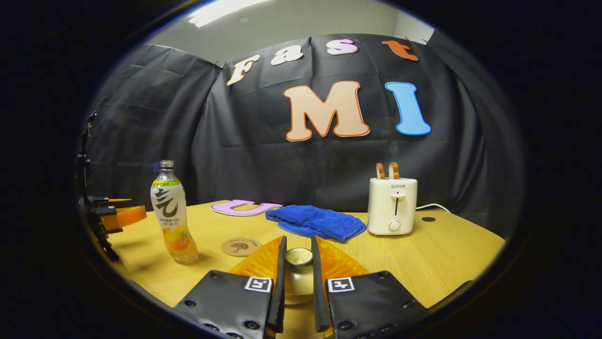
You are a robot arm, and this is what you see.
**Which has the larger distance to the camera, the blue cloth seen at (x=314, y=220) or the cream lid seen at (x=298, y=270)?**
the blue cloth

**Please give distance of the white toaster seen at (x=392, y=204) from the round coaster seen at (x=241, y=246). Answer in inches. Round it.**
approximately 16 inches

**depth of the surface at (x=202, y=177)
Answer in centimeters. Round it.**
approximately 95 centimeters

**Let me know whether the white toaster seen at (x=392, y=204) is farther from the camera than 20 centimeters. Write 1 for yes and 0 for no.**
1

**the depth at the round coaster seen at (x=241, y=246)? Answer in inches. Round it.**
approximately 12 inches

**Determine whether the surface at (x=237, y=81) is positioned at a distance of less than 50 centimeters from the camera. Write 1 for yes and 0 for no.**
0

